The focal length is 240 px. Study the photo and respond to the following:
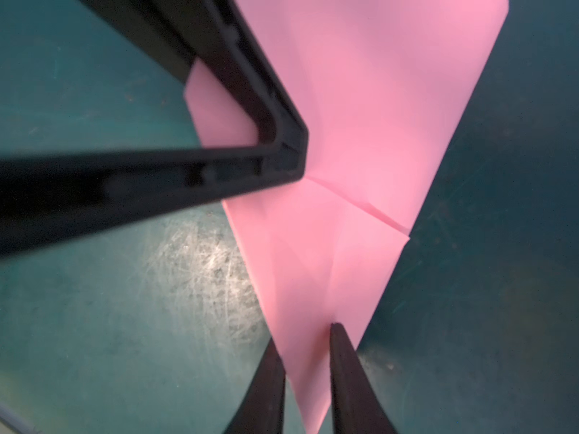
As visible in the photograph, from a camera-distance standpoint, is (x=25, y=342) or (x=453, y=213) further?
(x=25, y=342)

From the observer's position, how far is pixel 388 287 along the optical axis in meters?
0.11

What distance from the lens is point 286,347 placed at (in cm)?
11.4

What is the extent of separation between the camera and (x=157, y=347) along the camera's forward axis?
0.13 metres

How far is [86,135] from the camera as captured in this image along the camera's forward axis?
0.13 metres

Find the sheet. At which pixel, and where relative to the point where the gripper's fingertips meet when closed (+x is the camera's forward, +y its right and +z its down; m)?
[366,112], offset (0.006, 0.030, -0.088)

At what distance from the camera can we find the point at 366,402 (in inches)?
2.48

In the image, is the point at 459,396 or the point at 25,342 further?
the point at 25,342

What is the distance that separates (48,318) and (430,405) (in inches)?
7.63

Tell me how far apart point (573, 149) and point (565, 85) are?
0.03m

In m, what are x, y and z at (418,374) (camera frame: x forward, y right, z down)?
(0.114, 0.060, 0.068)

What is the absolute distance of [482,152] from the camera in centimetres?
10.3

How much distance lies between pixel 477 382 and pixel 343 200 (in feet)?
0.33

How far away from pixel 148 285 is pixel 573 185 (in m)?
0.20

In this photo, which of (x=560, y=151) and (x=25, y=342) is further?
(x=25, y=342)

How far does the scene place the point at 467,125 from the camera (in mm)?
103

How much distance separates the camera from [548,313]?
10.5 cm

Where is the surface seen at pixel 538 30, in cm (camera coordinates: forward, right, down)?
(9.7, 11.0, -7.7)
